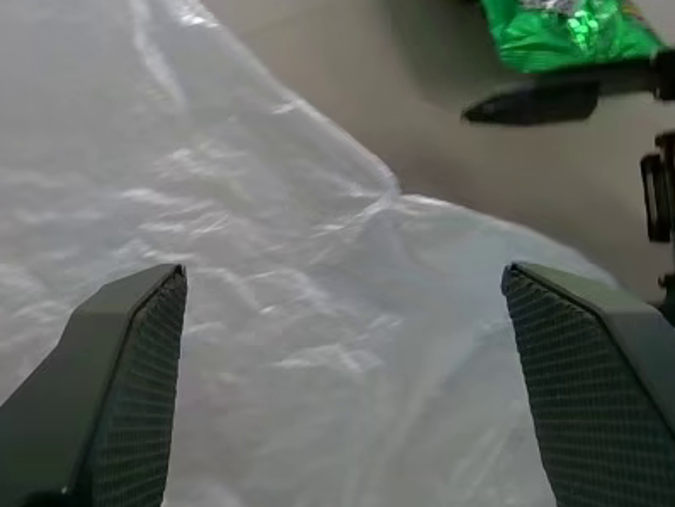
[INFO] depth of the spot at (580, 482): 0.08 m
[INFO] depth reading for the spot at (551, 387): 0.09 m
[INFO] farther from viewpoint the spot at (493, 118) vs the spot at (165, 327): the spot at (493, 118)
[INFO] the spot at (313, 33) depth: 0.36 m
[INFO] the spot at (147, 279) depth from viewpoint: 0.09 m
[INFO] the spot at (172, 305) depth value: 0.09 m
